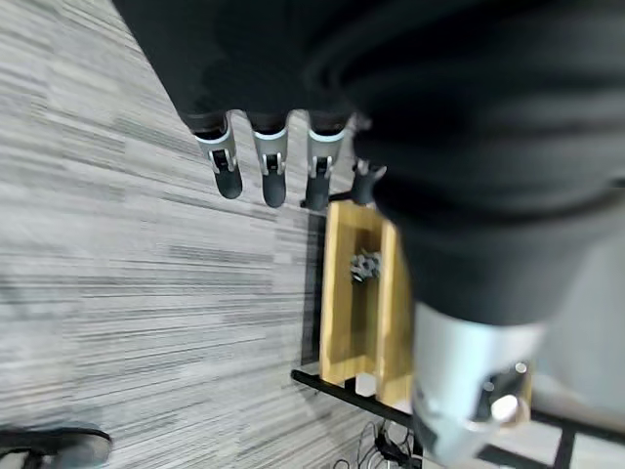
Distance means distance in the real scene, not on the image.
Determine the distance from the point at (x=177, y=439) to the point at (x=570, y=341). Roughly is fine. Say it as you would aloud. Ninety centimetres
The point at (x=309, y=104) — depth? Roughly is fine. Say it as you would aloud. Eight centimetres
How much is the distance from the point at (x=481, y=123) to the point at (x=215, y=30)? Roughly is fine. Say it as you would aloud. Five centimetres
how about the point at (x=215, y=30), is it farther than 9 centimetres from the camera No
Say which is more distant from the camera: the point at (x=46, y=268) or the point at (x=570, y=341). The point at (x=570, y=341)
